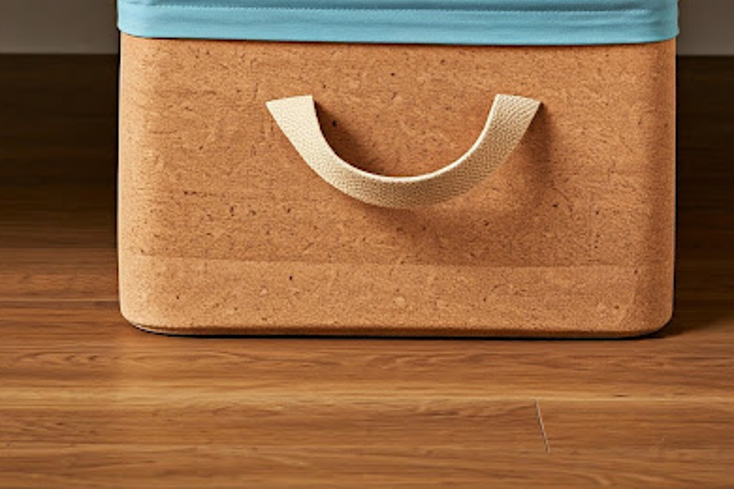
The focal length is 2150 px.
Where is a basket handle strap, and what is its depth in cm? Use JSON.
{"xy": [405, 187], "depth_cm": 137.2}
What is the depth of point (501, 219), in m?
1.414
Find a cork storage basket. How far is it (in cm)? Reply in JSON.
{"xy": [369, 141], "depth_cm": 141.2}
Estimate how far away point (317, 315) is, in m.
1.422
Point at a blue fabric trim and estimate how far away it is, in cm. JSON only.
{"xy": [414, 8], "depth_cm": 139.4}
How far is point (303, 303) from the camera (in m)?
1.422
